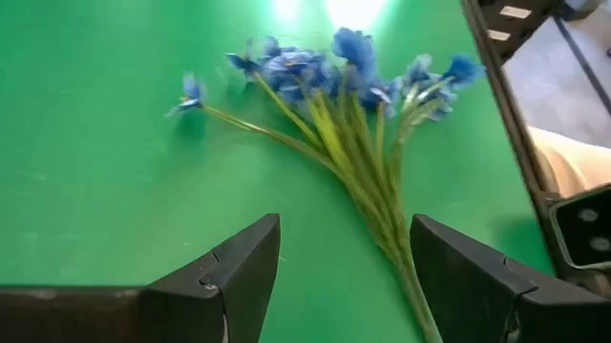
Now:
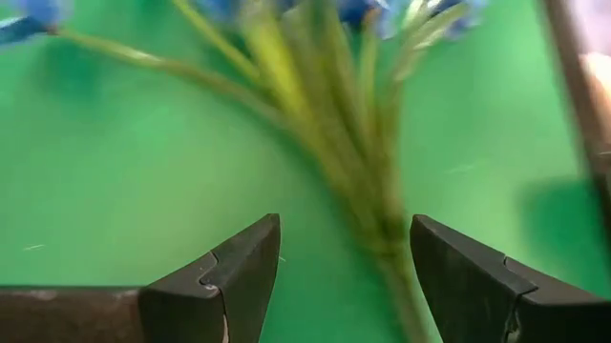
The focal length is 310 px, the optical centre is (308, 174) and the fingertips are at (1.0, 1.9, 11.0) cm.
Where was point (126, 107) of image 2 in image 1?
[230, 155]
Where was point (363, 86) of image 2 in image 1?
[377, 145]
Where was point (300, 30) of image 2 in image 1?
[340, 110]
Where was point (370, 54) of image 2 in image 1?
[381, 127]
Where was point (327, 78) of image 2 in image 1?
[356, 140]
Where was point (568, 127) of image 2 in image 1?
[521, 179]
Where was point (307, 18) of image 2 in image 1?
[343, 104]
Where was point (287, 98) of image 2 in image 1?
[333, 151]
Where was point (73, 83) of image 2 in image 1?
[199, 139]
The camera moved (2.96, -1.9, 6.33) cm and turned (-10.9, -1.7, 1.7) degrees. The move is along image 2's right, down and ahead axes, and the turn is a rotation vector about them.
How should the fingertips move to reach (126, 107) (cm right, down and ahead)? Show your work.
In image 1: (230, 155)
Lens distortion: small
With the camera's turn undone = (230, 155) rotated by (10.9, 1.7, -1.7) degrees = (236, 97)
Disparity in x = 236 - 126 = 110 px
Pixels from centre = 236 - 308 = -72 px
Depth = (focal length × move right - pixels from centre × move ahead) / disparity = (310 × 2.96 - (-72) × 6.33) / 110 = (917.6 - (-455.76)) / 110 = 1373.36 / 110 = 12.5 cm
Right of the camera = (x - centre x) × depth / focal length = (126 - 308) × 12.5 / 310 = -7.3 cm
Down from the camera = (y - centre y) × depth / focal length = (107 - 174) × 12.5 / 310 = -2.7 cm
Offset = (right, down, depth) - fingertips = (-7.3, -2.7, 12.5) - (1.0, 1.9, 11.0) = (-8.3, -4.6, 1.5) cm
If I closed now, would that point be between the fingertips? no
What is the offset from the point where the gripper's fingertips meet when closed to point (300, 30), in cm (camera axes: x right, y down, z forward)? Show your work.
In image 1: (340, 110)
Lens distortion: small
With the camera's turn undone = (340, 110) rotated by (10.9, 1.7, -1.7) degrees = (349, 44)
Disparity in x = 349 - 300 = 49 px
Pixels from centre = 349 - 308 = 41 px
Depth = (focal length × move right - pixels from centre × move ahead) / disparity = (310 × 2.96 - 41 × 6.33) / 49 = (917.6 - 259.53) / 49 = 658.07 / 49 = 13.4 cm
Right of the camera = (x - centre x) × depth / focal length = (300 - 308) × 13.4 / 310 = -0.3 cm
Down from the camera = (y - centre y) × depth / focal length = (30 - 174) × 13.4 / 310 = -6.2 cm
Offset = (right, down, depth) - fingertips = (-0.3, -6.2, 13.4) - (1.0, 1.9, 11.0) = (-1.3, -8.1, 2.4) cm
If I closed now, would that point be between the fingertips? no
